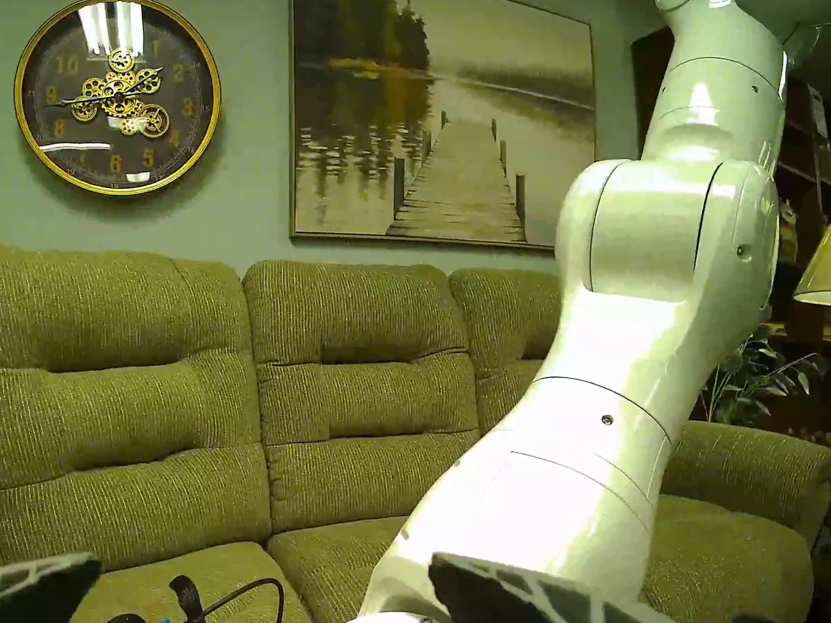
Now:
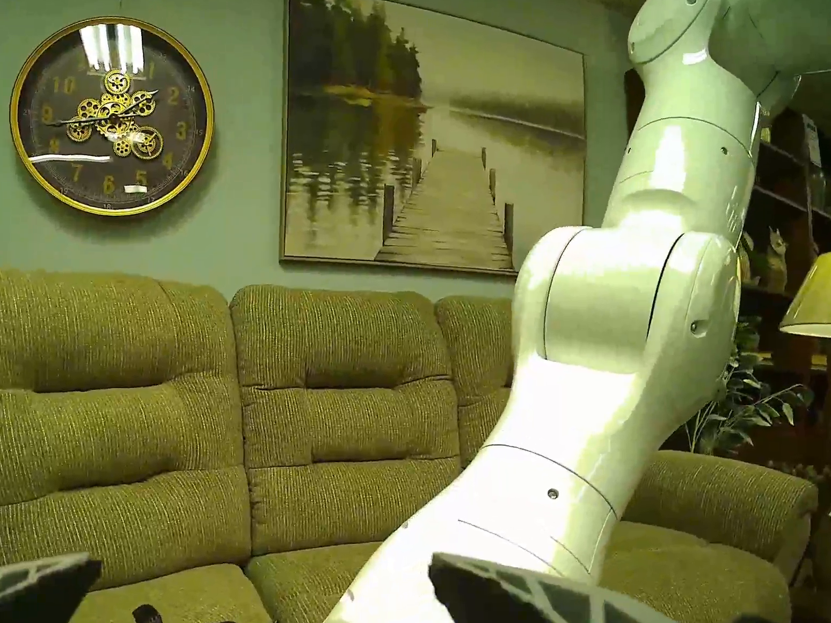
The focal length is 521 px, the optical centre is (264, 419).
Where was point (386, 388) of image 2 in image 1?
[402, 362]
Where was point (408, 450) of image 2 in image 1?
[427, 424]
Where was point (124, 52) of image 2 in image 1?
[124, 32]
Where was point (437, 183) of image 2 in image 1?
[447, 156]
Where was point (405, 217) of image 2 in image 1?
[416, 190]
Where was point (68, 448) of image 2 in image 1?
[86, 427]
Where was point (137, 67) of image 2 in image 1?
[137, 47]
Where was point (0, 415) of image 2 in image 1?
[17, 394]
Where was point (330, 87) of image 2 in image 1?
[337, 60]
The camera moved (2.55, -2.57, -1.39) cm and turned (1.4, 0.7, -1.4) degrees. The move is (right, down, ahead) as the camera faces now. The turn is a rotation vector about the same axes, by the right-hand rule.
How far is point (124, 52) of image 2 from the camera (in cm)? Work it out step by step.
Match in image 1: (124, 32)
Lens distortion: too large to triangulate
Estimated depth ≈ 141.9 cm
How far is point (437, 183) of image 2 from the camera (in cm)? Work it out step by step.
Match in image 1: (447, 156)
Lens distortion: too large to triangulate
Estimated depth ≈ 172.8 cm
